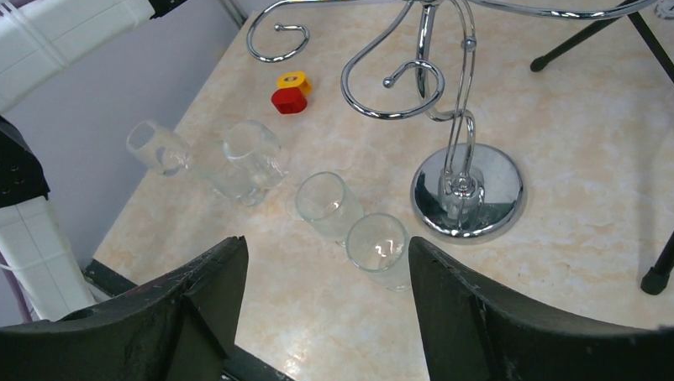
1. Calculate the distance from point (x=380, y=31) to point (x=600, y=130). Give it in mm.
429 mm.
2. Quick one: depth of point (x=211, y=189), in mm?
685 mm.
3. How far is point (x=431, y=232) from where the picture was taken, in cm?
48.6 cm.
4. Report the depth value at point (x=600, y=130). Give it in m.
0.469 m.
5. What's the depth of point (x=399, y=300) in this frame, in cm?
46.2 cm.
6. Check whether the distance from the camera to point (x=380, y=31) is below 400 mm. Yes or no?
No.
